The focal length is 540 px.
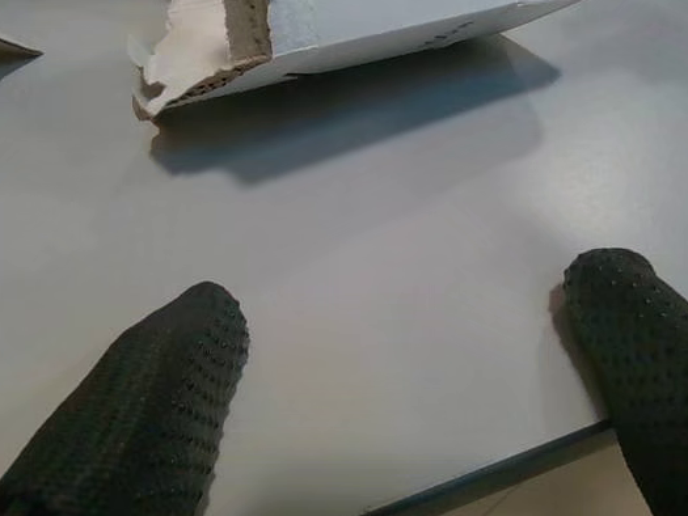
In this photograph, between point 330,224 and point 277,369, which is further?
point 330,224

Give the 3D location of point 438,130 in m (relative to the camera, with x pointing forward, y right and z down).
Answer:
(0.143, 0.025, -0.034)

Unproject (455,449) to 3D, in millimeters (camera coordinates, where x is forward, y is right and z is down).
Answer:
(88, 19, 32)

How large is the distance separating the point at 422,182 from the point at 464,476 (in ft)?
0.230

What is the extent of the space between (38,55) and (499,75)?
0.512 ft

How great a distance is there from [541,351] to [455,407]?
2.0 centimetres

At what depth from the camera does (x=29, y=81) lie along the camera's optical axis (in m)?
0.176

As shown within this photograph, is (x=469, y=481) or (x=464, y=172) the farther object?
(x=464, y=172)

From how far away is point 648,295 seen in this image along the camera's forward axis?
7.6 cm

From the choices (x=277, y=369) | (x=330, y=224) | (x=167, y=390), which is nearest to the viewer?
(x=167, y=390)

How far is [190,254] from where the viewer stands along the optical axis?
0.119m

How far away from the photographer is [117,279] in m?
0.115

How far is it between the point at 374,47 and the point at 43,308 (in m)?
0.097

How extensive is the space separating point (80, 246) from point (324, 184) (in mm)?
58

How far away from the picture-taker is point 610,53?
16.4cm

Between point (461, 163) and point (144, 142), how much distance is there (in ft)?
0.281

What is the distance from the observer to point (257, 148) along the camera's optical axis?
0.140 metres

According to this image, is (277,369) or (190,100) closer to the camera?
(277,369)

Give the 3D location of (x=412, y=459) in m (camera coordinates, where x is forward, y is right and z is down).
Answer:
(0.087, 0.011, 0.033)

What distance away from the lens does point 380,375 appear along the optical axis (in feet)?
0.320

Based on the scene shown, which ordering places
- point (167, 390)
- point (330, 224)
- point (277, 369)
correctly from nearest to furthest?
point (167, 390), point (277, 369), point (330, 224)

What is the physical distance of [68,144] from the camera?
0.149 m

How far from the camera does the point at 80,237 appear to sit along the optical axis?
0.408 feet
